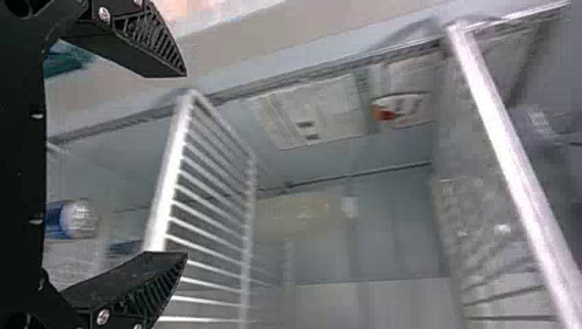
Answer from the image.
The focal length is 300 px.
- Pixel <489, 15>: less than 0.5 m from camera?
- yes
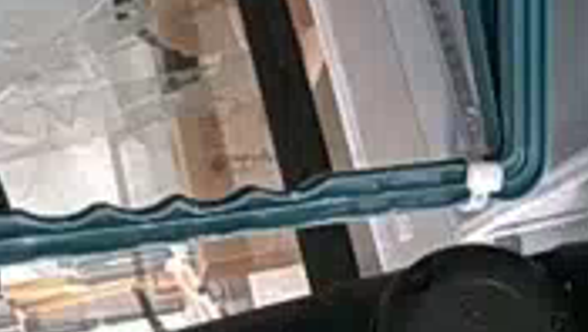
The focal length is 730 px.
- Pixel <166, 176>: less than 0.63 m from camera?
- no
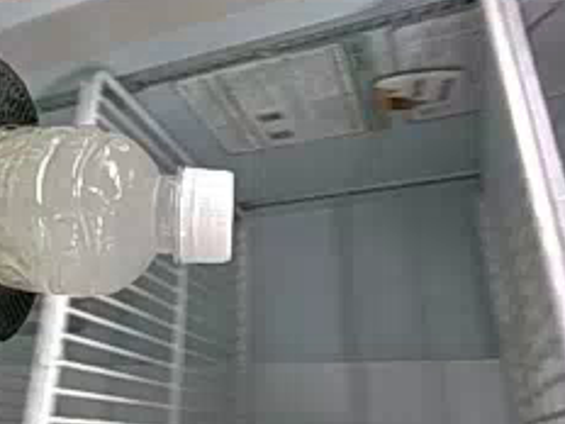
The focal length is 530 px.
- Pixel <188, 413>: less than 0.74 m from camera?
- yes
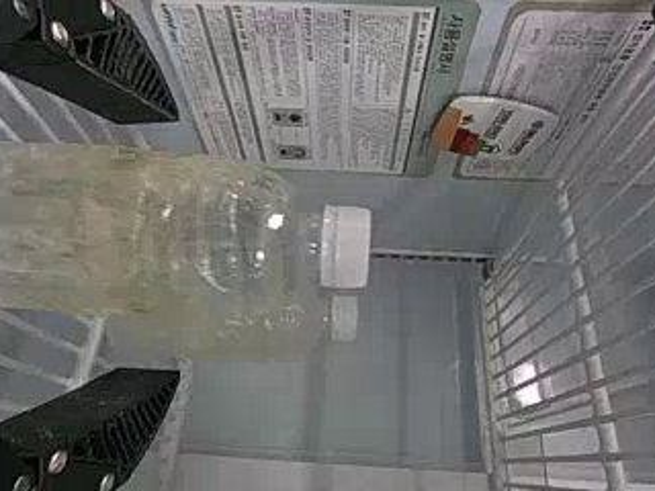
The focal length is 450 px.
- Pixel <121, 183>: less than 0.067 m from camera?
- no
